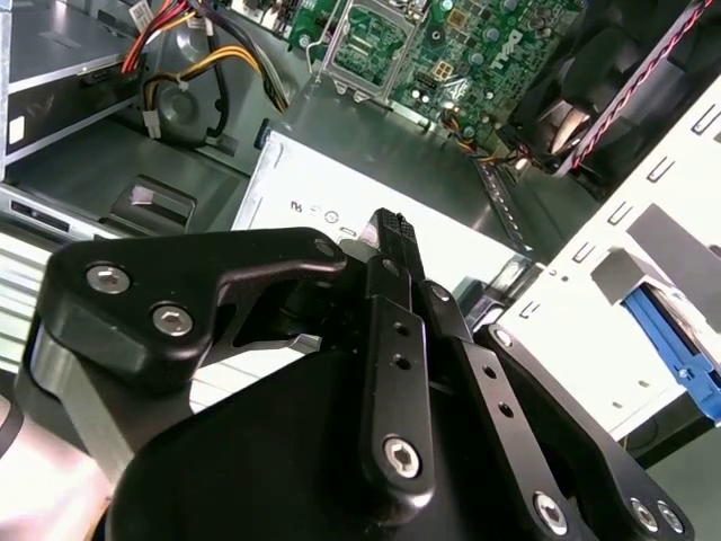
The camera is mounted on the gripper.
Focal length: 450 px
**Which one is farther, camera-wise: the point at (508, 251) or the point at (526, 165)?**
the point at (526, 165)

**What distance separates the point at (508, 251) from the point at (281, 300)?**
14 centimeters

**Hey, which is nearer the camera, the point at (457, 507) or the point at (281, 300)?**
the point at (457, 507)

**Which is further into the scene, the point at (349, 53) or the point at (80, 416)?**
the point at (349, 53)

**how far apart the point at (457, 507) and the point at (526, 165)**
27 centimeters

